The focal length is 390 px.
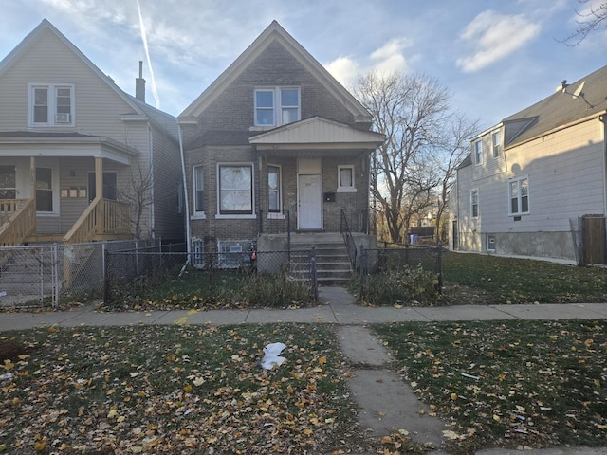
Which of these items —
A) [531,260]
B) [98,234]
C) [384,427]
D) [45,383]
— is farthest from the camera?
[531,260]

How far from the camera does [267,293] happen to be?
8.01 metres

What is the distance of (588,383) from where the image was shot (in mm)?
4043

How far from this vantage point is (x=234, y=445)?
3088 mm

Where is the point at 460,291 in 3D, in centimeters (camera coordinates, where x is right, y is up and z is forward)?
(378, -154, 931)

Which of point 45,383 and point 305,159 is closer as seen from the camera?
point 45,383

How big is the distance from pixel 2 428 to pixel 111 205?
10615 mm

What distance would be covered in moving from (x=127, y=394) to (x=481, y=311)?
249 inches

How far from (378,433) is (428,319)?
13.0 ft

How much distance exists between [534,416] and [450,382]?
855mm

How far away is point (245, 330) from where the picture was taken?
6.21 metres

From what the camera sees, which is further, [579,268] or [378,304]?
[579,268]

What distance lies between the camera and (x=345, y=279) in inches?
413

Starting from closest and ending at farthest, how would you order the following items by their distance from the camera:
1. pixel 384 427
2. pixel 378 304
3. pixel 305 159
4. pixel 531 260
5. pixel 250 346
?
pixel 384 427
pixel 250 346
pixel 378 304
pixel 305 159
pixel 531 260

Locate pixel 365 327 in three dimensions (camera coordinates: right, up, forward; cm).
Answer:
(104, -167, 645)

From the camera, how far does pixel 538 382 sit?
4094 mm

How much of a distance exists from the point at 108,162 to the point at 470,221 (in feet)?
70.4

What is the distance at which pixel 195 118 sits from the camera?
14.4 metres

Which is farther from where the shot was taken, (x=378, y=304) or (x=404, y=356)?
(x=378, y=304)

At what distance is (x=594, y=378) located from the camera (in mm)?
4164

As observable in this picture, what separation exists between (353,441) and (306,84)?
13.6m

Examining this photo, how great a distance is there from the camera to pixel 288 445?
10.1 ft

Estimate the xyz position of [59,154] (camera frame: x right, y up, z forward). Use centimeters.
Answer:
(-782, 232, 1240)
